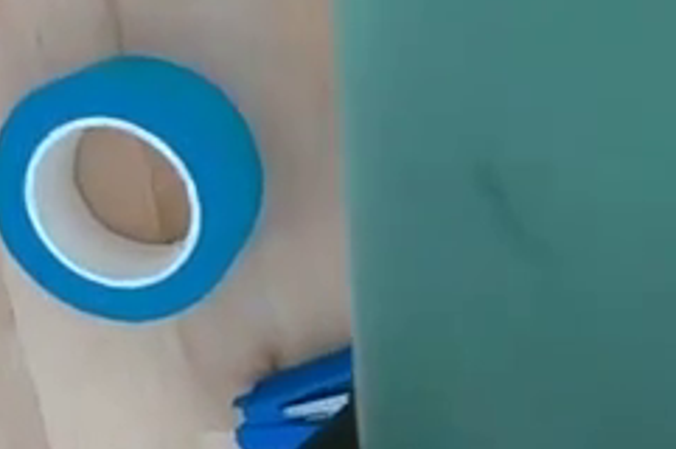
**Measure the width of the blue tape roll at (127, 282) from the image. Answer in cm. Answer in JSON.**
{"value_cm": 6.4}

